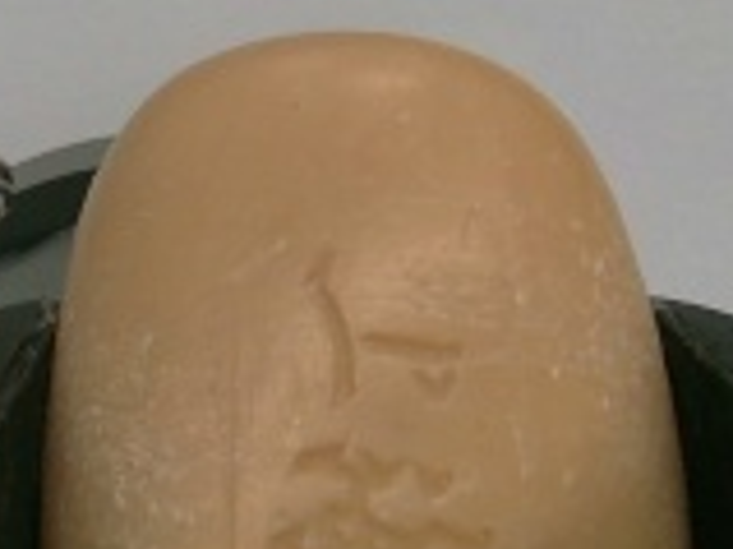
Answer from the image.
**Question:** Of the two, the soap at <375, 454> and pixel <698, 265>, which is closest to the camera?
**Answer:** The soap at <375, 454>

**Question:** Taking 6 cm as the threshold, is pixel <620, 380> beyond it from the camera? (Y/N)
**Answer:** Y

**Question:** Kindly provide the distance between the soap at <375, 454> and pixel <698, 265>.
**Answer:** 16.2 cm

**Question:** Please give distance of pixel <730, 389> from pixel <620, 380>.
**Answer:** 0.9 cm

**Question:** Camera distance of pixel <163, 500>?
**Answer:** 7.2 cm

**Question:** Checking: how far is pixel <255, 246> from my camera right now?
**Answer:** 8.1 cm

